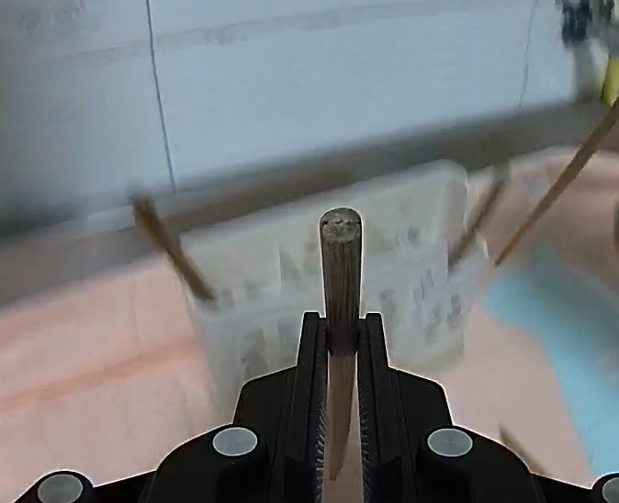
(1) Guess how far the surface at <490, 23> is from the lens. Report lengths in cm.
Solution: 43.6 centimeters
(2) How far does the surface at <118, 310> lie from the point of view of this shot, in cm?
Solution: 40.8 centimeters
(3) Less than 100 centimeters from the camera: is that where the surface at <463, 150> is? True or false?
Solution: true
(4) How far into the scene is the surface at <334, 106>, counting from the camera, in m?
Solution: 0.433 meters
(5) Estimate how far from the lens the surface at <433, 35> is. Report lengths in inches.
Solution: 16.7 inches
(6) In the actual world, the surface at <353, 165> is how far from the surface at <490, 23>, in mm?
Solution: 173 millimeters
